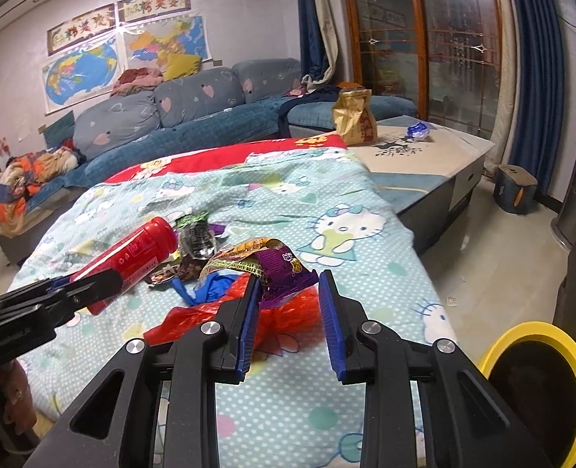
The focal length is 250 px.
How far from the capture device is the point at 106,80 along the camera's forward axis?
1.788 m

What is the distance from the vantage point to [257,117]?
2014 millimetres

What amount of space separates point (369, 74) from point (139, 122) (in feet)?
8.132

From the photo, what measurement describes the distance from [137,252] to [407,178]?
785mm

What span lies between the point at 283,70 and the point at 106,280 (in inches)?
125.27

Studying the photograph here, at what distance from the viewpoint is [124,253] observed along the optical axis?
6.00 inches

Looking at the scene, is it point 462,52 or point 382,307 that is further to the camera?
point 462,52

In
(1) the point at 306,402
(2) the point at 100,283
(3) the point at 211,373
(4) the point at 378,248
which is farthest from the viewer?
(4) the point at 378,248

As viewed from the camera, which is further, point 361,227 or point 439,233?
point 439,233

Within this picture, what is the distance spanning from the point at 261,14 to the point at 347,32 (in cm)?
127.3

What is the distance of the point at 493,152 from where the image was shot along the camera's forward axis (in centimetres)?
129.8

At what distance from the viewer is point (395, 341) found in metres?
0.071

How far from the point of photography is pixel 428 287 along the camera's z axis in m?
0.239

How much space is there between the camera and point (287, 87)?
104.30 inches

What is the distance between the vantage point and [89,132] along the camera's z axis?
1.714 meters

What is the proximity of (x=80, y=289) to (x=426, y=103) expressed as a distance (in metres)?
2.574

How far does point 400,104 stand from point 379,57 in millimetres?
833

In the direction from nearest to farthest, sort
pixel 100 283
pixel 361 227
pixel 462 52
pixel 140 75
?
pixel 100 283 → pixel 361 227 → pixel 462 52 → pixel 140 75

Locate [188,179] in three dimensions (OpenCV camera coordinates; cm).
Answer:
(-20.6, -11.2, 48.1)

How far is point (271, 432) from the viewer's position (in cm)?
14.0

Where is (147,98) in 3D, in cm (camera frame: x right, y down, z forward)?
(-143.2, -136.0, 197.2)

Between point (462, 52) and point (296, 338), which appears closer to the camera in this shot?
point (296, 338)

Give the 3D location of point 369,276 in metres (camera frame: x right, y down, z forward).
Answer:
(0.086, 0.045, 0.251)
